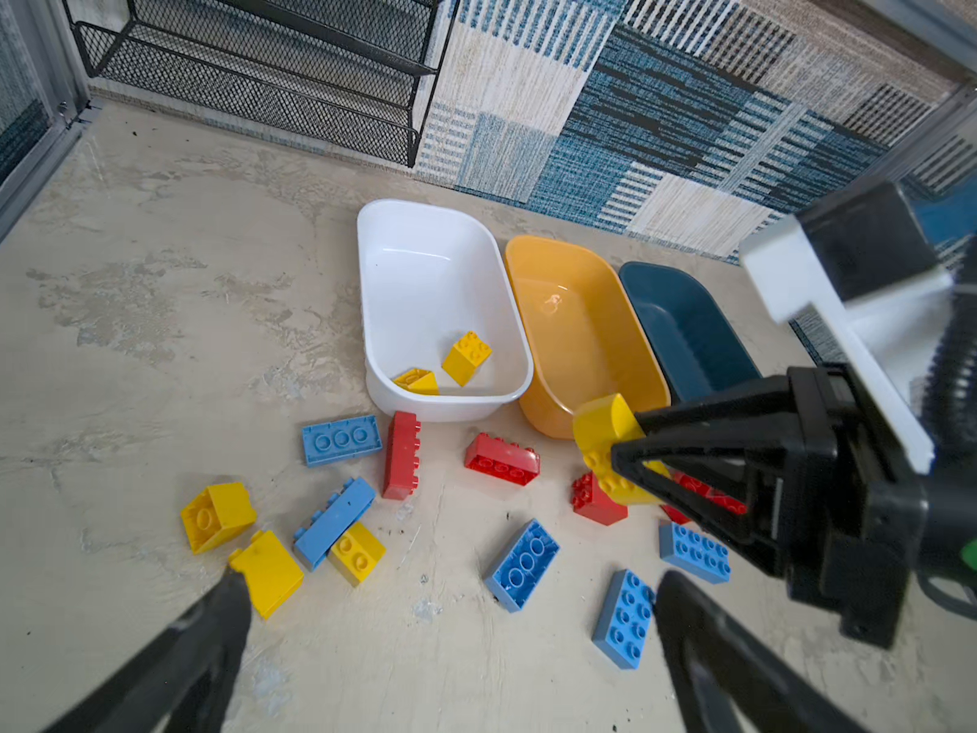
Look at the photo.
To be level with the small yellow brick at (469, 355), the gripper must still advance 307 millimeters.
To reach the blue brick at (518, 571), the hand has to go right.
The lateral shift required before the jaws line up with the small yellow brick at (469, 355) is 12 millimeters right.
The approach-axis offset between the TCP and the blue brick at (518, 571) is 160 millimeters.
